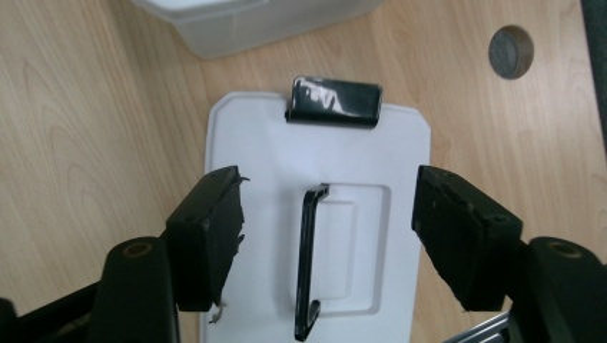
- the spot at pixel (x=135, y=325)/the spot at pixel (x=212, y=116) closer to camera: the spot at pixel (x=135, y=325)
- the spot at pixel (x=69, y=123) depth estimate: 22.6 cm
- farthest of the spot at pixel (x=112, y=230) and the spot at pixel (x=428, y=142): the spot at pixel (x=428, y=142)
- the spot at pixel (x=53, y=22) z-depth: 21.8 cm
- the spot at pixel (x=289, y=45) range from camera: 25.0 cm
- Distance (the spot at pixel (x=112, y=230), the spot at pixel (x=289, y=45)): 20.2 cm
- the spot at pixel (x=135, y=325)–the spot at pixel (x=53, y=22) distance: 26.0 cm
